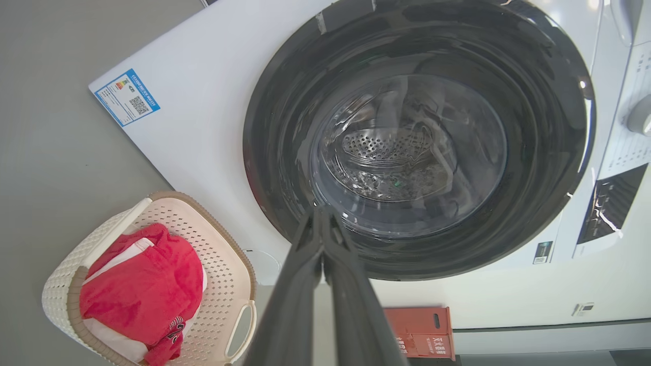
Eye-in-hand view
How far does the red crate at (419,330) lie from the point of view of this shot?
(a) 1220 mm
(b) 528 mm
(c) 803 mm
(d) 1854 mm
a
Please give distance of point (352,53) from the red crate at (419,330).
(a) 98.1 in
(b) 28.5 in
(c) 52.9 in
c
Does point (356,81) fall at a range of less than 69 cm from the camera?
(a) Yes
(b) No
a
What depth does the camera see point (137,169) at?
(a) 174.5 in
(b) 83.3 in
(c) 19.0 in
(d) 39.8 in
c
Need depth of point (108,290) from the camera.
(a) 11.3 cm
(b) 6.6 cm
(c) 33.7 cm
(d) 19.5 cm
c
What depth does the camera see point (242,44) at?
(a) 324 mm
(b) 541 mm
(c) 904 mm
a
